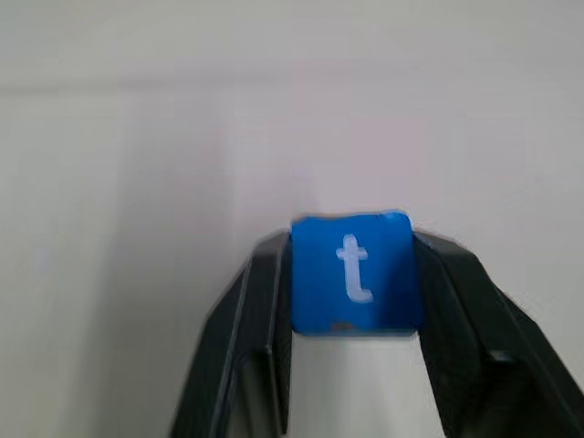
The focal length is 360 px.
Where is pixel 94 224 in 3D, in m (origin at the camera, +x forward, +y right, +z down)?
(0.141, -0.076, 0.003)

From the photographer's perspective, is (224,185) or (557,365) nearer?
(557,365)

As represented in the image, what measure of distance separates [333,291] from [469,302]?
33 millimetres

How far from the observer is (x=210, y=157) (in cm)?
15.7

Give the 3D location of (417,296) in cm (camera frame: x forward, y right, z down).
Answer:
(8.3, 3.0, 1.8)

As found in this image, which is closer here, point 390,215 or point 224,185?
point 390,215

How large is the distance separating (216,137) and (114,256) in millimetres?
67

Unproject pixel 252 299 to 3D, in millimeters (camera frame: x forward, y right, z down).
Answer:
(68, -7, 15)

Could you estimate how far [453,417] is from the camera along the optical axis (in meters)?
0.067

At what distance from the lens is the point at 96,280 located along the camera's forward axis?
0.128 metres

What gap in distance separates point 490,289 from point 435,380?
2.4 centimetres

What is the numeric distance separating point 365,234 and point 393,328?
0.076 ft

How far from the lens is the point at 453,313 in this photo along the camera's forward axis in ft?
0.216

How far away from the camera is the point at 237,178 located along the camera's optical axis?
0.151m

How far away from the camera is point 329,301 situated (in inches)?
3.45

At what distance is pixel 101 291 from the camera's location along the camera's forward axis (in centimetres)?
12.5

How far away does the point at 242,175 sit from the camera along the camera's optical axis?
151 mm

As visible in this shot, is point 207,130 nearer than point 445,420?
No

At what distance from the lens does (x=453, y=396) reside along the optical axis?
0.066m

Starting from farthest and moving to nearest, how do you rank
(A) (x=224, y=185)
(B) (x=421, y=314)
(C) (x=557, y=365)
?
(A) (x=224, y=185) → (B) (x=421, y=314) → (C) (x=557, y=365)

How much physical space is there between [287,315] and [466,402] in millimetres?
38

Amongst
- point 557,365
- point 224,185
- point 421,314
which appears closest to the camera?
point 557,365
